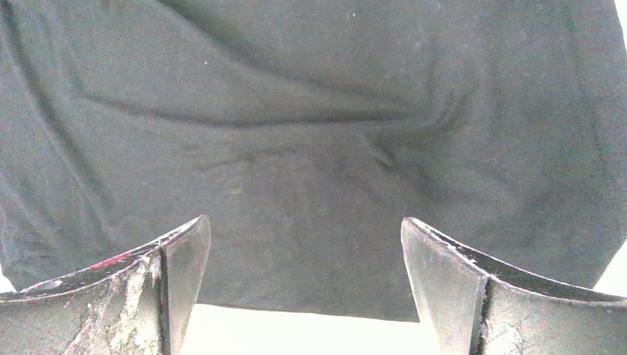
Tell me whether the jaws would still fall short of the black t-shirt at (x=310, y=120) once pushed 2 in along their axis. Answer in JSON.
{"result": true}
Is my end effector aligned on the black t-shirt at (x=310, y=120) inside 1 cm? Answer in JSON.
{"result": false}
